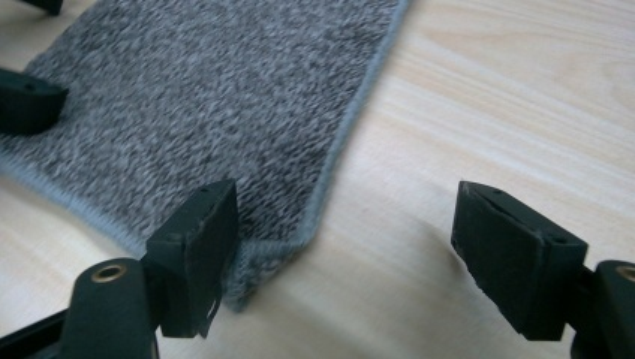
Seen from the camera, the spot at (36,102) lies at a depth of 116 millimetres.
Of the spot at (276,216) and the spot at (180,30), nearest the camera position is the spot at (276,216).
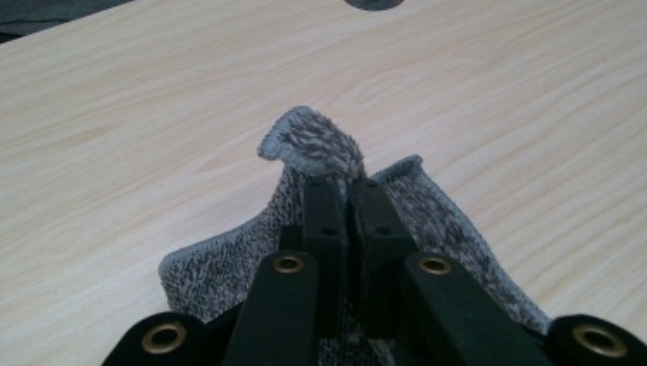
Seen from the camera, the spot at (62,273) lies at a depth of 171 millimetres.
Of the spot at (342,7) and the spot at (307,325), nearest the camera position is the spot at (307,325).
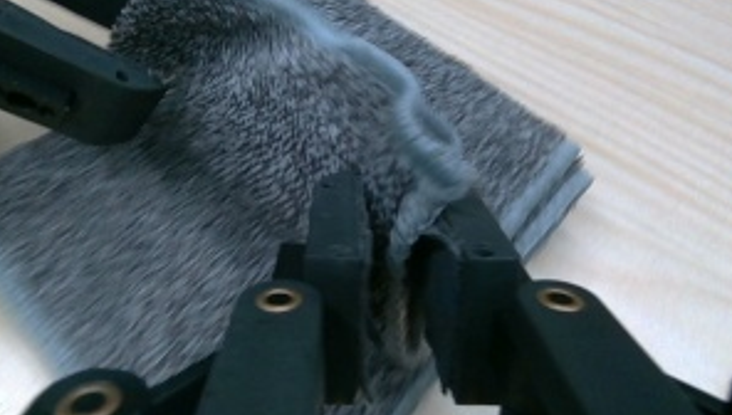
Seen from the camera, the spot at (253,117) lies at a depth of 119 millimetres.
Of the spot at (594,11) and the spot at (728,253), nearest the camera position is the spot at (728,253).
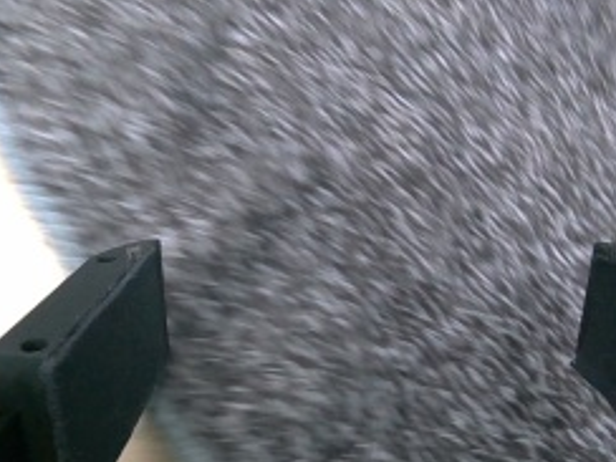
Seen from the camera, the spot at (286,11) lies at a depth of 156 millimetres.
Of the spot at (311,180) and the spot at (586,3), nearest the camera position is the spot at (311,180).
